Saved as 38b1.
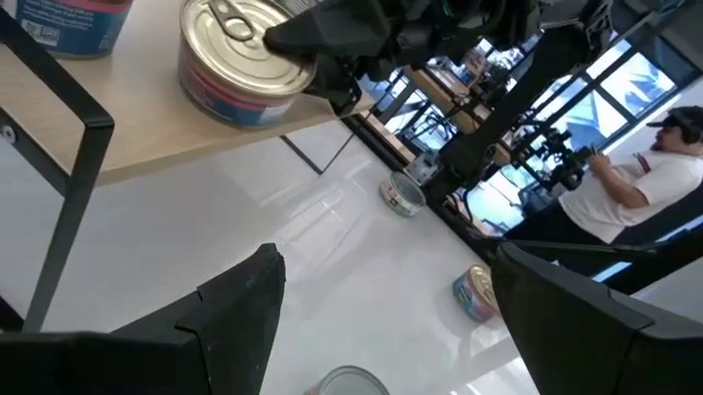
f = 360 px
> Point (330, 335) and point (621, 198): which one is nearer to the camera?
Point (330, 335)
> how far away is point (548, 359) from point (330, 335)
32.0 cm
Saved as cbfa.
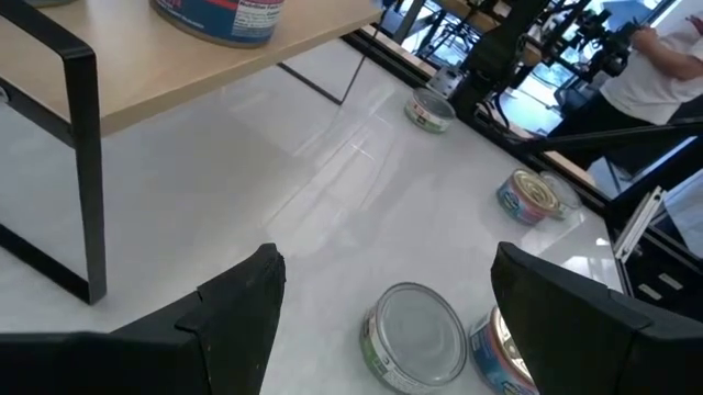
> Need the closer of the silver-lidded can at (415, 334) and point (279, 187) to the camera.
The silver-lidded can at (415, 334)
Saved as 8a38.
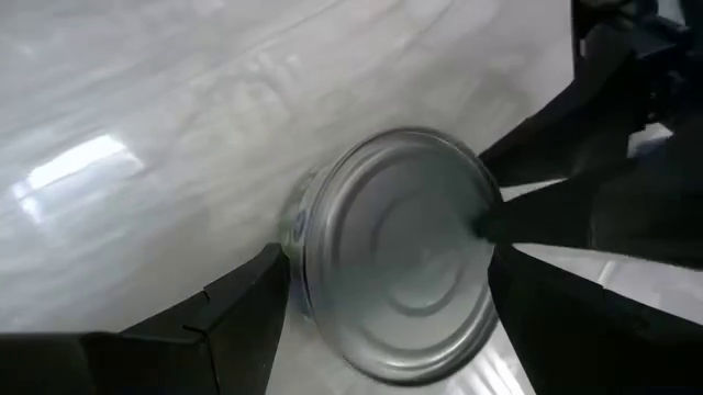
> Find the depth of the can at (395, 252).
11.4 cm
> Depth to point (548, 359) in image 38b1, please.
7.9 cm
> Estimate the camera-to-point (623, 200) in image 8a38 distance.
10.8 cm
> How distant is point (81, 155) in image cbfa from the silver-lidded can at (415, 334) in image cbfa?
25.2 cm
